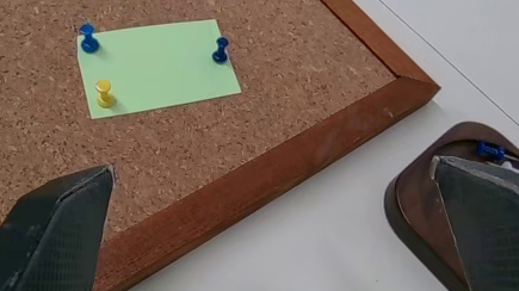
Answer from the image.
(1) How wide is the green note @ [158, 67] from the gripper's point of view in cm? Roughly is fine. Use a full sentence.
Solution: The span of the green note @ [158, 67] from edge to edge is 7 centimeters.
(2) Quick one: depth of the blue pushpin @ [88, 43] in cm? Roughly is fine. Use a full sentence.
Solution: From the lens, the blue pushpin @ [88, 43] is about 23 centimeters away.
